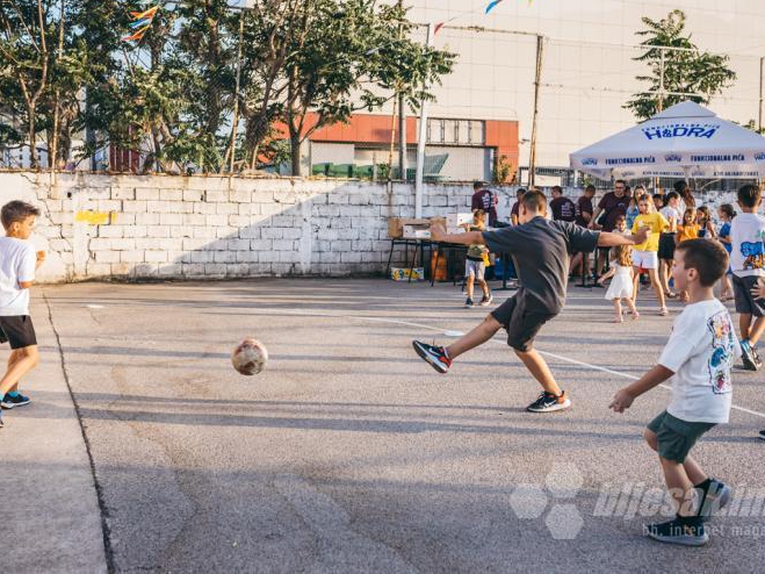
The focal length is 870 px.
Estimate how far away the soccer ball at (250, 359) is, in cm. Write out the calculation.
Edges: (231, 357), (268, 357)
True size ≈ 30.2 cm
Size in pixels = 268 − 231 = 37 px
Distance from the camera = focal length × true size ÷ size in pixels = 870 × 30.2 ÷ 37 = 710.1 cm
